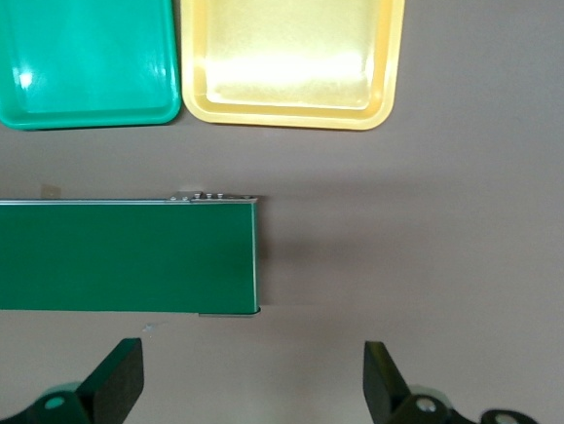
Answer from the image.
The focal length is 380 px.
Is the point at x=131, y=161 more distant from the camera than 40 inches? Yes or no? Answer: No.
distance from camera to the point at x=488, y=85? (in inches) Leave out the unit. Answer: 19.1
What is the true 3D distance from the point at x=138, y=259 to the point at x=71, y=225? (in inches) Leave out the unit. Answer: 3.8
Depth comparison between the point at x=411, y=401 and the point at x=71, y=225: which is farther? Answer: point at x=71, y=225
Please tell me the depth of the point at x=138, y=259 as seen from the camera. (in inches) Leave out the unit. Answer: 19.2
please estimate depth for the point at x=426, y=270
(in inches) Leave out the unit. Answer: 21.6
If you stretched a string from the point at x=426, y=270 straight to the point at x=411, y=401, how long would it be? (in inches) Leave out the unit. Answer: 18.7
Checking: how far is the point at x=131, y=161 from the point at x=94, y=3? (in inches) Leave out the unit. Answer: 8.0
